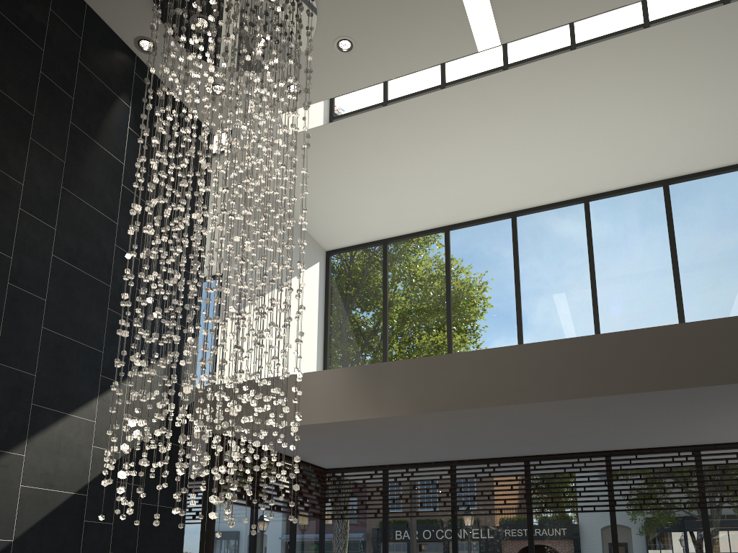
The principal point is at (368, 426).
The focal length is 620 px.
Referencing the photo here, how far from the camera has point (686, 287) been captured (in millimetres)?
6842

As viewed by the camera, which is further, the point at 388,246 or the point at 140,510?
the point at 388,246

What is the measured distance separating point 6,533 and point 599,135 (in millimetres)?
6501

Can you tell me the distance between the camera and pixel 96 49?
199 inches

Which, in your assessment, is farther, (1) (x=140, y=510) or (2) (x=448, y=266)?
(2) (x=448, y=266)

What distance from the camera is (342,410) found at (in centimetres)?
553

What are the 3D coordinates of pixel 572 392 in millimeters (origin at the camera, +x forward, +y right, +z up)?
(4779, 1566, 253)

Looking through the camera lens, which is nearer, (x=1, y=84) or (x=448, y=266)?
(x=1, y=84)

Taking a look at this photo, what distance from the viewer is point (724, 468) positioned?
6.32 m

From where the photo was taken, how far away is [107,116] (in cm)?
509

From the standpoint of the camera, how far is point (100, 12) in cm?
508

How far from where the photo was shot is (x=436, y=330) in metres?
7.91

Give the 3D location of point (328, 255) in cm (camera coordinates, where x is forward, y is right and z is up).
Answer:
(879, -58, 241)

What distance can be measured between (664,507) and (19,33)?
6930 millimetres

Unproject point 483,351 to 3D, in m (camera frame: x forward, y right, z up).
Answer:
(5.13, 0.95, 0.61)

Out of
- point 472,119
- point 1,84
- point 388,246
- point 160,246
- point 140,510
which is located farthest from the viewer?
point 388,246

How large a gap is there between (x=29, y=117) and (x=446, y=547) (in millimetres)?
5662

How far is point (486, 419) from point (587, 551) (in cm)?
229

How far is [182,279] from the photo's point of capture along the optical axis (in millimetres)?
4547

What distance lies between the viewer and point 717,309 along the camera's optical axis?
21.9 ft

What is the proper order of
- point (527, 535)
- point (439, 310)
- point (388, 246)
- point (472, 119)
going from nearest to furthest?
point (472, 119)
point (527, 535)
point (439, 310)
point (388, 246)

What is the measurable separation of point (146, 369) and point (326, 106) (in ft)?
12.4

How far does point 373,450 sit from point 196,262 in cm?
343
